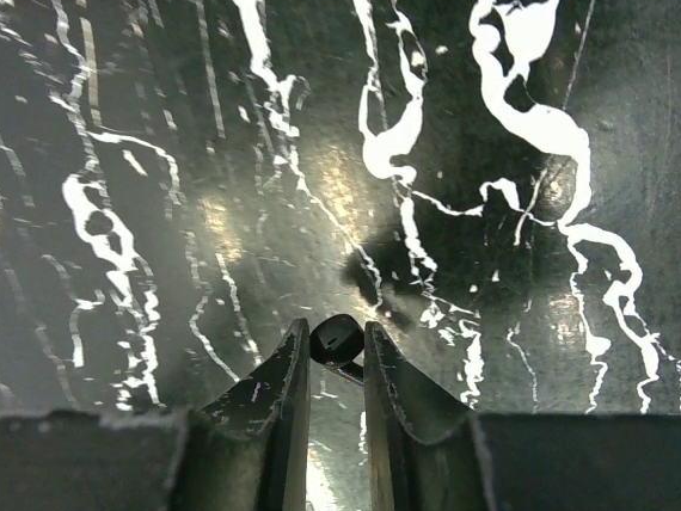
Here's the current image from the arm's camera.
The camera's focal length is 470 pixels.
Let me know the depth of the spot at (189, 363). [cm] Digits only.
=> 20.6
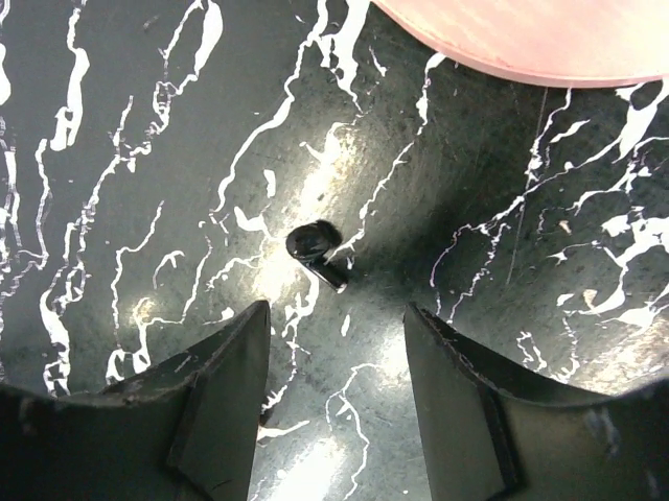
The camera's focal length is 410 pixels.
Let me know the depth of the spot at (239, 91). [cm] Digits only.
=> 16.7
